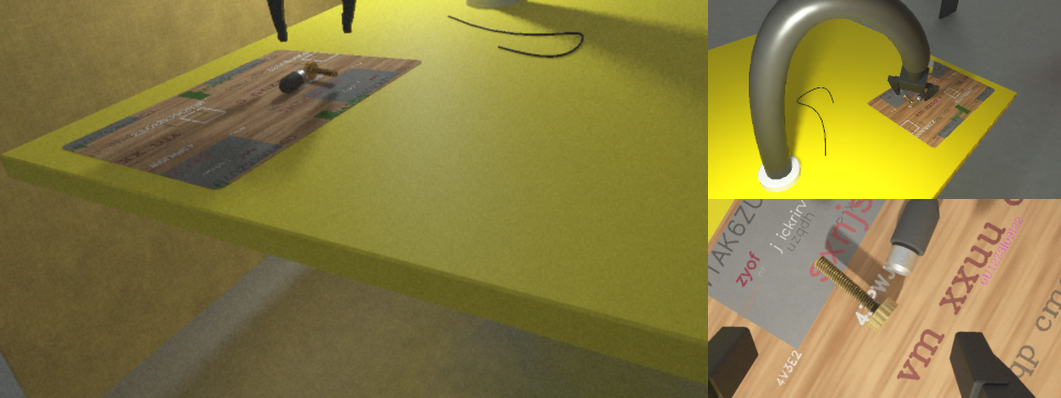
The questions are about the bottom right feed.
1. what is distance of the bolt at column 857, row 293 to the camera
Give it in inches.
approx. 4.8 inches
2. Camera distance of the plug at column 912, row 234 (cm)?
approx. 11.6 centimeters
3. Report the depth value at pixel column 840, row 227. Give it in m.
approx. 0.137 meters
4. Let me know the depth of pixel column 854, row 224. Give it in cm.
approx. 13.7 centimeters
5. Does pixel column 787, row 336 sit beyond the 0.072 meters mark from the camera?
yes
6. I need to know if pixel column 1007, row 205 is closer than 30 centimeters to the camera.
yes
